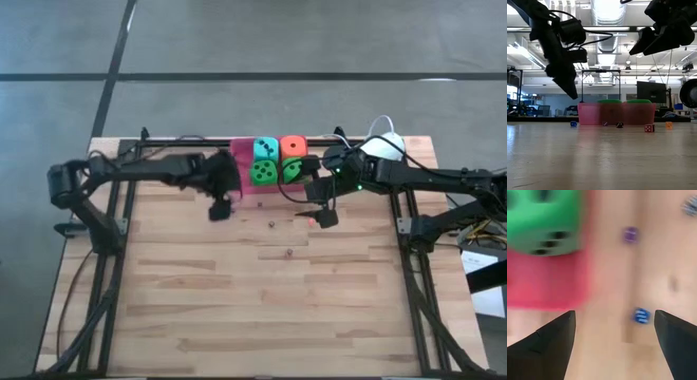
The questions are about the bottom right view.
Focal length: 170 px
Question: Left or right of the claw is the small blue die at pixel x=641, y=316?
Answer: Right

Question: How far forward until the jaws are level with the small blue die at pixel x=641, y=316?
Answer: 57 mm

